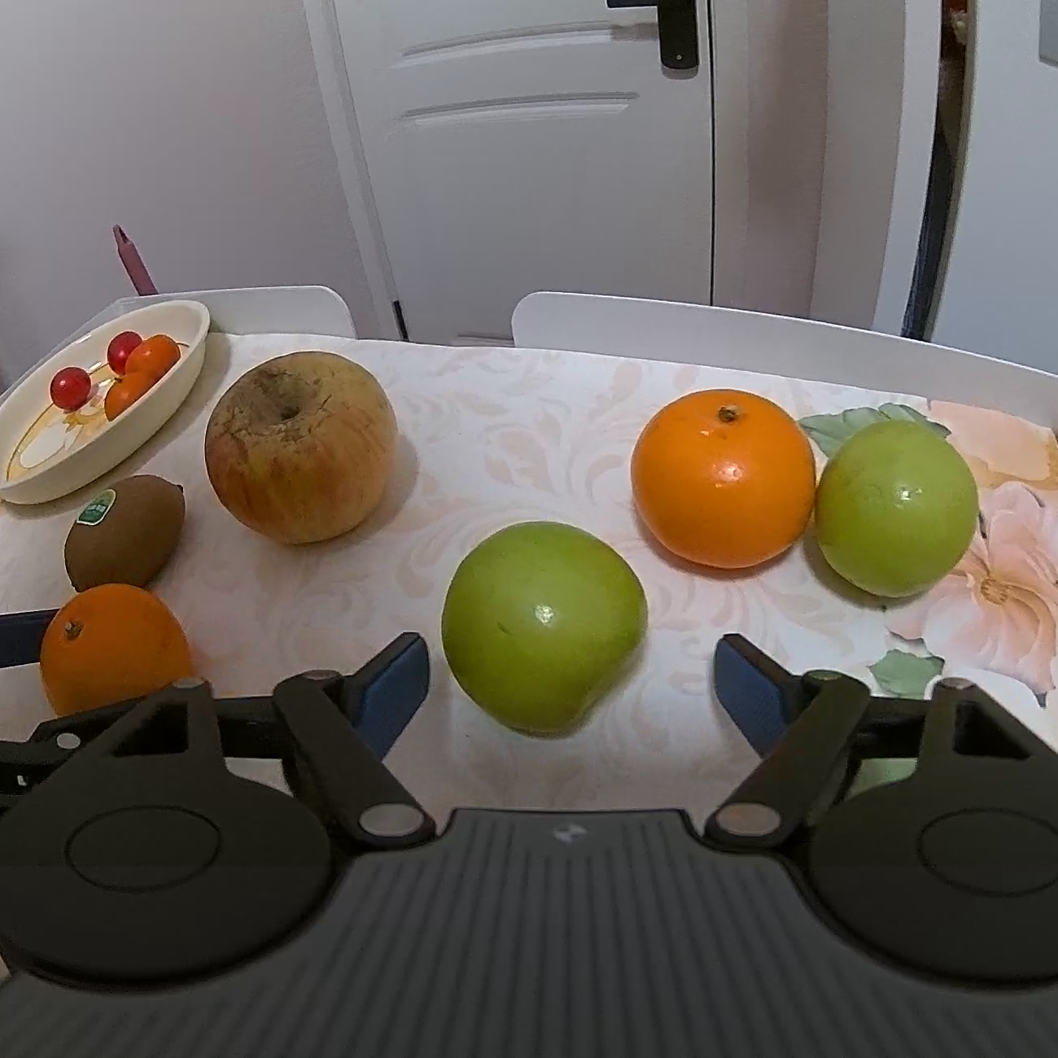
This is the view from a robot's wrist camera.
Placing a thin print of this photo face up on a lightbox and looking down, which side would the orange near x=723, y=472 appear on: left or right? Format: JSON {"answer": "right"}
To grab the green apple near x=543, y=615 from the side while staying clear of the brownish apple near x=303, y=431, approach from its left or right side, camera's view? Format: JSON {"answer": "right"}
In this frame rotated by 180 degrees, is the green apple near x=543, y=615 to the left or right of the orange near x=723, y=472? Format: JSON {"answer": "right"}
